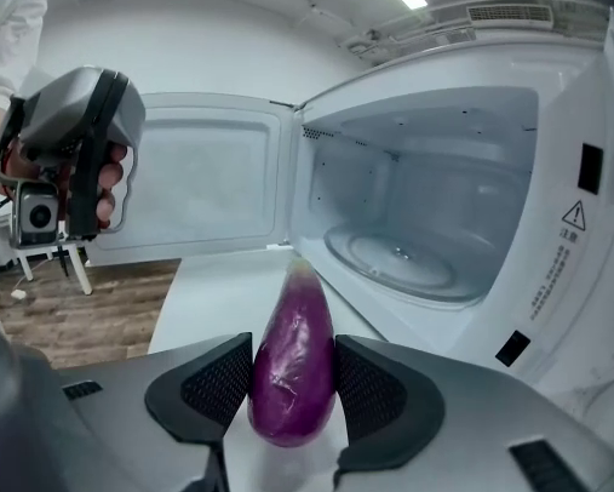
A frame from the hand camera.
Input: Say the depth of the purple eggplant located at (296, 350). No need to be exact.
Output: 8 centimeters
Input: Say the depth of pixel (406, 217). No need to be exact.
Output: 41 centimeters
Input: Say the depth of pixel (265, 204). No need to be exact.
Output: 30 centimeters
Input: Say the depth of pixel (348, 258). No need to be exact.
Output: 23 centimeters
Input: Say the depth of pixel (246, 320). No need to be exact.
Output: 19 centimeters
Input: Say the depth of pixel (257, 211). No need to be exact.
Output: 30 centimeters
